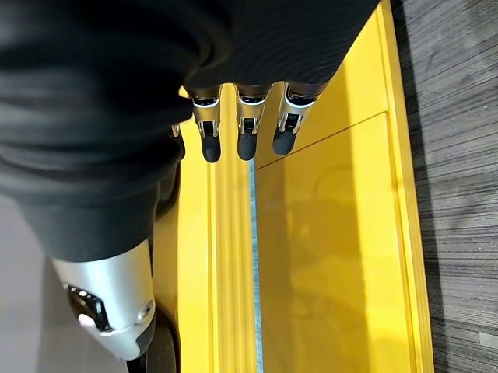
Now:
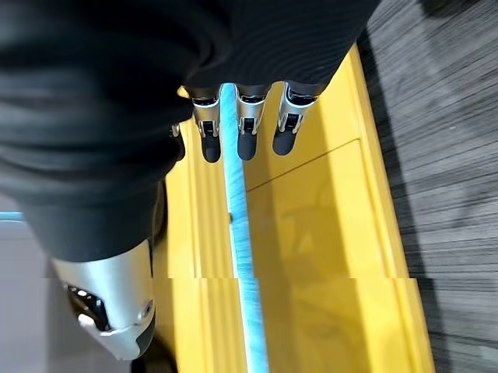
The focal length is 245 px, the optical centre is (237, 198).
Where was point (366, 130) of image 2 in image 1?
[395, 104]
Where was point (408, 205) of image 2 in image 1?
[428, 189]
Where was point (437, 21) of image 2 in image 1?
out of view
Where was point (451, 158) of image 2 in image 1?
[480, 141]
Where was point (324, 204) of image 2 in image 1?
[339, 182]
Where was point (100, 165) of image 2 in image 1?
on the gripper
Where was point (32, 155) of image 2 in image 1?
on the gripper
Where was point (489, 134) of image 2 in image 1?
out of view
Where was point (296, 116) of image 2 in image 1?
on the gripper
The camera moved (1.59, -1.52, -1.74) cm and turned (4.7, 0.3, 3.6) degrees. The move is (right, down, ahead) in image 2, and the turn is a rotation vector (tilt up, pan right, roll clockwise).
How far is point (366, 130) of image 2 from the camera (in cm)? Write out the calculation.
Match in image 1: (395, 104)
Lens distortion: small
Without the rotation = (395, 104) rotated by (-4.7, -0.3, -3.6) degrees = (383, 117)
Parallax in x = 383 - 366 = 17 px
Pixels from centre = 383 - 237 = 146 px
Depth = (focal length * move right - pixels from centre * move ahead) / parallax = (245 * 1.59 - 146 * (-1.74)) / 17 = (389.55 - (-254.04)) / 17 = 643.59 / 17 = 37.9 cm
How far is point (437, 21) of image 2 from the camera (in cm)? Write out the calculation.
Match in image 1: out of view, so can't triangulate
Estimated depth ≈ 41.1 cm
